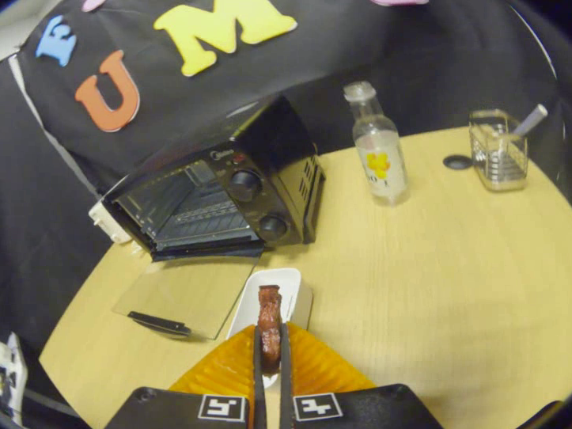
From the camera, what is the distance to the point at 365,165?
1.144ft

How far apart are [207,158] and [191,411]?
276 millimetres

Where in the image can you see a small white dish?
(291, 287)

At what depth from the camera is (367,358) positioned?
20.0 cm

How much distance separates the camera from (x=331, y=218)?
1.340 feet

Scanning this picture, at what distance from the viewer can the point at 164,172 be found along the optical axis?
31.4 cm

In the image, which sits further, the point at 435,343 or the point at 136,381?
the point at 136,381

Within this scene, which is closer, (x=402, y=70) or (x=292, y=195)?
(x=292, y=195)

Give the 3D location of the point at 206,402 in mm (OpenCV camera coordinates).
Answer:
(-23, 66, 55)

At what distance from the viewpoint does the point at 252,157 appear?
269 mm

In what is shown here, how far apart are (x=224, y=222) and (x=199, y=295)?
0.162 meters

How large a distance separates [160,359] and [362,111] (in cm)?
48.5

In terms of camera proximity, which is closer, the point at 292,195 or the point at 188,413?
the point at 188,413

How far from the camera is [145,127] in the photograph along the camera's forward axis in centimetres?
68.6

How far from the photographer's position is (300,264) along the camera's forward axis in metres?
0.351

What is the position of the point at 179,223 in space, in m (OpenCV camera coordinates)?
(-0.230, 0.021, 0.514)

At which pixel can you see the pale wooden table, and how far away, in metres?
[437, 278], 0.241 metres

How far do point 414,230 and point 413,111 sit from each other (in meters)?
0.401

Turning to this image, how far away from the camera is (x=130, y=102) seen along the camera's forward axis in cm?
63.1
